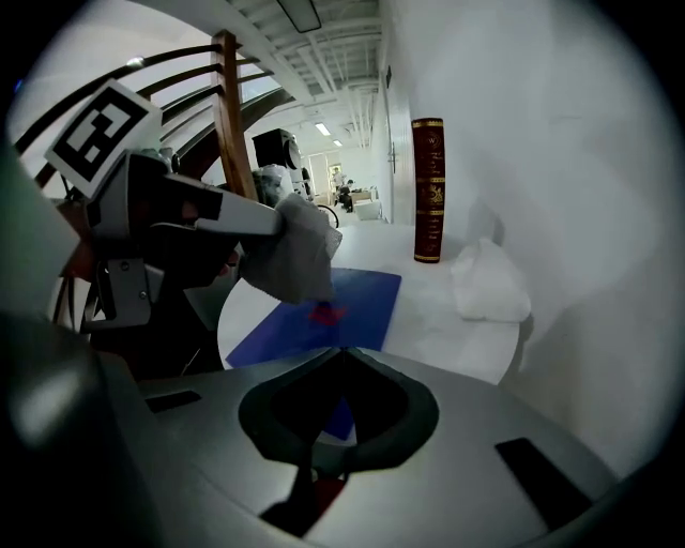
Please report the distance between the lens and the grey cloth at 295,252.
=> 14.3 centimetres
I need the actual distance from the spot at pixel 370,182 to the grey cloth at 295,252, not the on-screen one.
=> 460.7 centimetres
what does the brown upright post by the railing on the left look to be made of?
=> It looks like wood.
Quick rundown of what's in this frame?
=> A fisheye view from a gripper camera shows a round white table against a white wall, with a flat blue item, a dark red book standing upright and a crumpled white item on it. At left, another gripper with a black-and-white marker is holding a greyish cloth. A railing and a long white room are in the background.
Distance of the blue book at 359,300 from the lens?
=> 21.2 centimetres
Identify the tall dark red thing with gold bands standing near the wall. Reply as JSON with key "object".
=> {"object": "book"}
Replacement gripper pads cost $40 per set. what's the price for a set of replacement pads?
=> $40 per set
